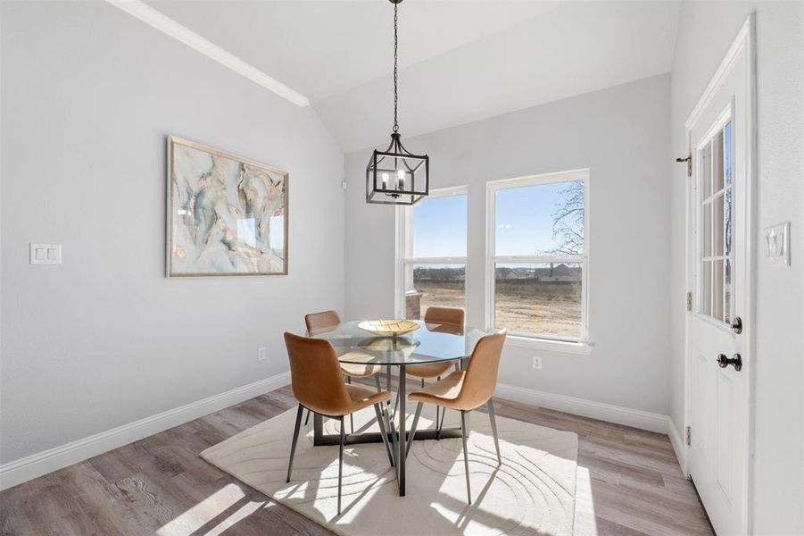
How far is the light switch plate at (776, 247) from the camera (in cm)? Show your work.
Edge pixels: (777, 224), (777, 265)
Actual size ~ 12.3 cm
Size in pixels = 265 - 224 = 41 px
Focal length ~ 340 px
Distance = focal length * actual size / size in pixels = 340 * 12.3 / 41 = 102.0 cm
